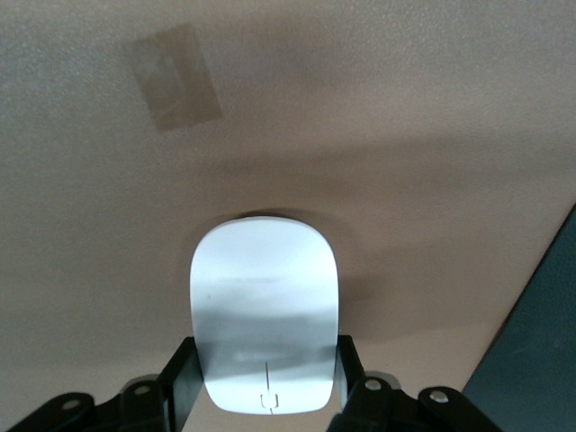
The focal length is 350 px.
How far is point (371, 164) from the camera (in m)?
0.129
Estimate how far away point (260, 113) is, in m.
0.120
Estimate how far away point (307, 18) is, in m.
0.107
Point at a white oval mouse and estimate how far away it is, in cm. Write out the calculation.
Pixel: (265, 274)
Edge pixels: (192, 315), (337, 315)
Size in pixels = 337 − 192 = 145 px
Actual size ≈ 5.8 cm
Depth = focal length × actual size ÷ size in pixels = 350 × 5.8 ÷ 145 = 14.0 cm
